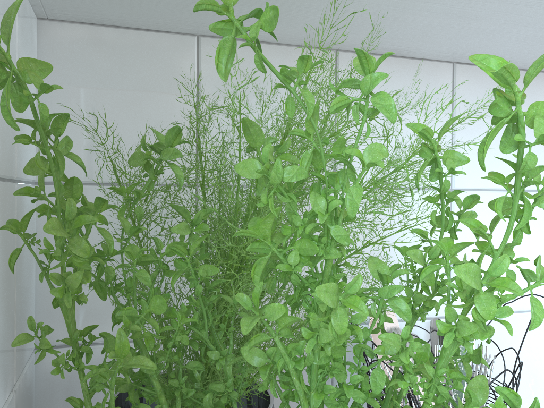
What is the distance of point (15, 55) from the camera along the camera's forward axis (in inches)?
16.3

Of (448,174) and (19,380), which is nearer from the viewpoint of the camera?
(448,174)

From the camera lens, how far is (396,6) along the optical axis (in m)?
0.49

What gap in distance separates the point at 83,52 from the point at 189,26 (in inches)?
5.0

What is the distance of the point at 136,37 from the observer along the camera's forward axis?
557 mm

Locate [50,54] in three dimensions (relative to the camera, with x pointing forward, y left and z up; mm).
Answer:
(532, 234, 162)

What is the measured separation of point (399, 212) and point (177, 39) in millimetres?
364

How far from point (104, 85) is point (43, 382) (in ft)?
1.14

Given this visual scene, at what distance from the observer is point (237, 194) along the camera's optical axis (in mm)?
338

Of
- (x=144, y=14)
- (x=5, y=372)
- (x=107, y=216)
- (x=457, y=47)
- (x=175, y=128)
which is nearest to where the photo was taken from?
(x=175, y=128)

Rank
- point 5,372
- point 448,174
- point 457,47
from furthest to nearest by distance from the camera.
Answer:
point 457,47 → point 5,372 → point 448,174

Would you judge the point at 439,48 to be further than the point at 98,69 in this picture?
Yes

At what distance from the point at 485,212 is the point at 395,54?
0.27m

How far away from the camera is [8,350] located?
40cm

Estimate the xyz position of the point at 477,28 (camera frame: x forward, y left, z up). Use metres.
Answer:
(0.55, -0.26, 0.20)

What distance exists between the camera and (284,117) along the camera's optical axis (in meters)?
0.35

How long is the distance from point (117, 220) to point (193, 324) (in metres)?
0.37

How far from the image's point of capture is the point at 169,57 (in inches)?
22.4

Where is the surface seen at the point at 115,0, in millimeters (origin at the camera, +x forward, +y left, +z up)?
(480, 146, 202)

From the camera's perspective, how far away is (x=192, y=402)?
0.21m

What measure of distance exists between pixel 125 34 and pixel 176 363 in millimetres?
374

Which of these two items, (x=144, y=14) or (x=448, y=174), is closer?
(x=448, y=174)

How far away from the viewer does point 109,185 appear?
0.55m
